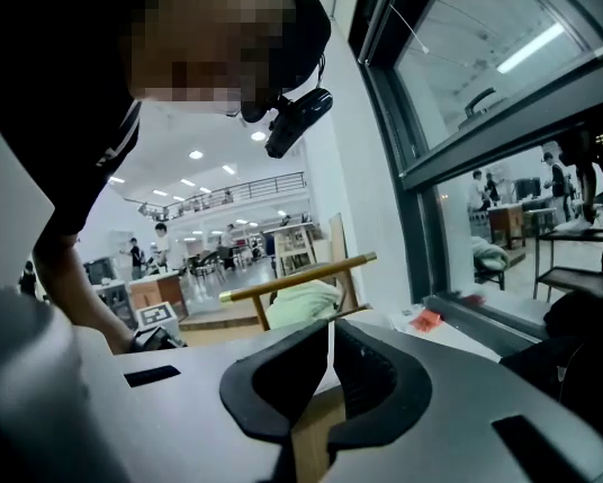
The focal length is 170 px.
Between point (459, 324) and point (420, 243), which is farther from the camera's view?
point (420, 243)

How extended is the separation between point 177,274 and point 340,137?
7.756ft

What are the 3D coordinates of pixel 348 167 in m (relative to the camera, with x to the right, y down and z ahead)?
(0.214, -0.355, 0.745)

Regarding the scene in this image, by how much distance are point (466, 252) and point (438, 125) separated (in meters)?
0.74

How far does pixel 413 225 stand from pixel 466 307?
0.46 m

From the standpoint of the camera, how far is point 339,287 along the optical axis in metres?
1.06

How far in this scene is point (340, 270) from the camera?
400 mm

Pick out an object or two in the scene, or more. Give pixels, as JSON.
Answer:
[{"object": "glass window wall", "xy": [503, 121]}]

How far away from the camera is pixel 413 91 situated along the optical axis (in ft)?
2.04

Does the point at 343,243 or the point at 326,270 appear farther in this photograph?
the point at 343,243

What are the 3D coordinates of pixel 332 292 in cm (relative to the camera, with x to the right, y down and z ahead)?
(18.2, 30.8, 99.3)

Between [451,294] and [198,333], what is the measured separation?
218.7 centimetres

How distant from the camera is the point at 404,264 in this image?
74.0cm

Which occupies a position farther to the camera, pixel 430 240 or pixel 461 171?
pixel 430 240

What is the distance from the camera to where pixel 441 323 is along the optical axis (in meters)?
0.54

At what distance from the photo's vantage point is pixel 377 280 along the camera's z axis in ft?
2.47

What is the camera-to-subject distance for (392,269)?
0.74 m

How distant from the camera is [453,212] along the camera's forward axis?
69.9 centimetres
